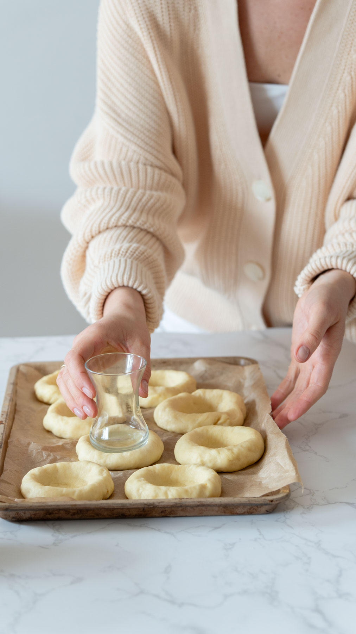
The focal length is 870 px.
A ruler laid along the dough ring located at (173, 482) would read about 3.5 inches.
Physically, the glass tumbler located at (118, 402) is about 3.9 inches in length.
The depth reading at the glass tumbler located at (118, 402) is 34.2 inches.
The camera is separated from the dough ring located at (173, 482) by 33.1 inches.
